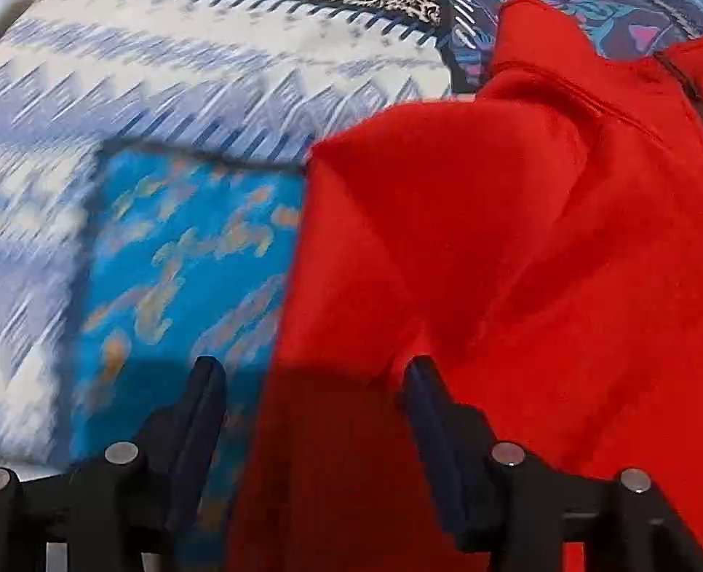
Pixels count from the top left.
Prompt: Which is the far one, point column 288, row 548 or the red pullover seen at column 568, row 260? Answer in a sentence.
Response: The red pullover seen at column 568, row 260 is further.

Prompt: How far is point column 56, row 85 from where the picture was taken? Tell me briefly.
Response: Looks like 0.149 m.

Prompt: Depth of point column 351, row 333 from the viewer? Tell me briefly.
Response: About 0.150 m.

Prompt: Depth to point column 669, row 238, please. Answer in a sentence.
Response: The depth is 0.149 m.

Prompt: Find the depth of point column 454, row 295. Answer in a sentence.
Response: It's 0.160 m away.

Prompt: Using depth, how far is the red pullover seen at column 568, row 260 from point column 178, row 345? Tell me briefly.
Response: Roughly 0.142 m.

